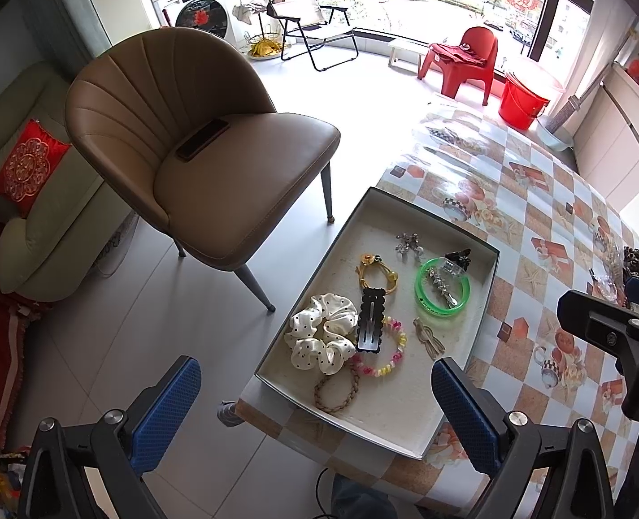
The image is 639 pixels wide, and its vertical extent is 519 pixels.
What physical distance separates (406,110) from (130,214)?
5.276ft

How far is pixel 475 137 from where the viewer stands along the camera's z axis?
48.1cm

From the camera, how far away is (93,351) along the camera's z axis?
0.875 meters

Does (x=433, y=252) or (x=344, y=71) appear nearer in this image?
(x=433, y=252)

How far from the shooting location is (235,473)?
2.277 feet

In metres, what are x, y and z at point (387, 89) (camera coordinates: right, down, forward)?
(0.439, -1.101, 1.509)

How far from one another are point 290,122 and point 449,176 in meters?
0.468

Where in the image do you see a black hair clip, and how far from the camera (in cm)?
(371, 326), 31.1 cm

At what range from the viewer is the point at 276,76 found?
1.645 metres

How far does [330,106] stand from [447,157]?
1.201 m

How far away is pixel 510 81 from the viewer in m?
1.137

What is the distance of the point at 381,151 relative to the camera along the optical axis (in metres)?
1.258

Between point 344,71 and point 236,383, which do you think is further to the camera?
point 344,71

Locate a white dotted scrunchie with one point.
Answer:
[319, 336]

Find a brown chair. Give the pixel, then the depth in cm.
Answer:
(204, 161), 65.4 cm

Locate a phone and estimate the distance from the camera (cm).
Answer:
(203, 139), 68.8 cm

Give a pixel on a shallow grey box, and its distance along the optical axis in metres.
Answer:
(401, 406), 0.284 metres

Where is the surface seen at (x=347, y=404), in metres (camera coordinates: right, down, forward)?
(0.032, 0.164, 0.284)

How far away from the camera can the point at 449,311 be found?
32.1cm

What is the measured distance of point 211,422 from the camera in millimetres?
776

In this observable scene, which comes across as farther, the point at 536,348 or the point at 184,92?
the point at 184,92

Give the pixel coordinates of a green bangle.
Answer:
(441,293)

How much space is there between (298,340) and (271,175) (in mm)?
435
